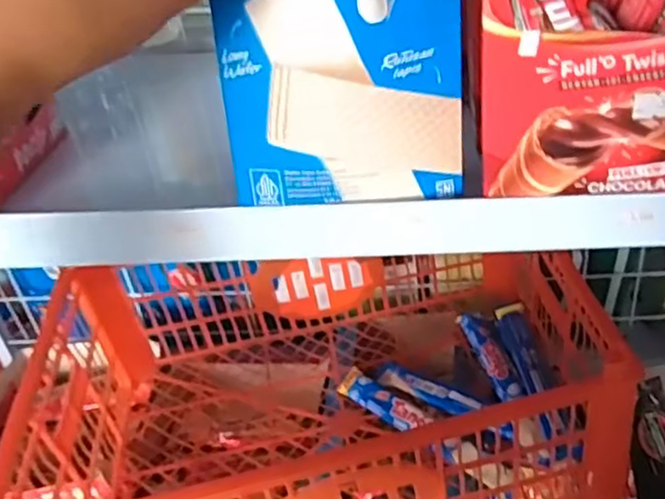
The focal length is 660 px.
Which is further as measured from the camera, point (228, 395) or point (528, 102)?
point (228, 395)

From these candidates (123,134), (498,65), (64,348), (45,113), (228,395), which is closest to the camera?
(498,65)

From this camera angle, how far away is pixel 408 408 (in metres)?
0.573

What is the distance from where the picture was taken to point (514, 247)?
1.160 feet

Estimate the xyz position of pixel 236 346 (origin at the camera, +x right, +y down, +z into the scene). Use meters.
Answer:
(-0.088, 0.095, 0.688)

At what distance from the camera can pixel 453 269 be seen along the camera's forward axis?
26.91 inches

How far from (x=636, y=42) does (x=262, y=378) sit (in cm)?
48.6

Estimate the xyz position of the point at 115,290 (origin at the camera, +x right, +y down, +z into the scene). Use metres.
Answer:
(-0.182, 0.035, 0.631)

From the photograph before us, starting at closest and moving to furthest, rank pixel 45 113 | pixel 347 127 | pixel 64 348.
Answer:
pixel 347 127 < pixel 45 113 < pixel 64 348

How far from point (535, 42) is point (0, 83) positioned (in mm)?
191

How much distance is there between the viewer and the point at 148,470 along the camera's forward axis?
1.964 feet

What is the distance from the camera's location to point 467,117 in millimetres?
309

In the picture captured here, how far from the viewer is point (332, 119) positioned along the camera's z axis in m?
0.304

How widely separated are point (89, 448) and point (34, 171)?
240mm

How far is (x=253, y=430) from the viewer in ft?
2.038

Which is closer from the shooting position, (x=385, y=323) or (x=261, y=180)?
(x=261, y=180)

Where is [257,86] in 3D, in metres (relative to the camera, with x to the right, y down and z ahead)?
(-0.031, -0.072, 0.302)

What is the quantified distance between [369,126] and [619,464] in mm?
332

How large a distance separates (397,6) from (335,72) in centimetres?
3.9

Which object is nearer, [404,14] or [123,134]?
[404,14]

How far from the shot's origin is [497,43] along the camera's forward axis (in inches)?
10.72

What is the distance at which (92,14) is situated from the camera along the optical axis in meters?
0.219

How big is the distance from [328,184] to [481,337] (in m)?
0.344
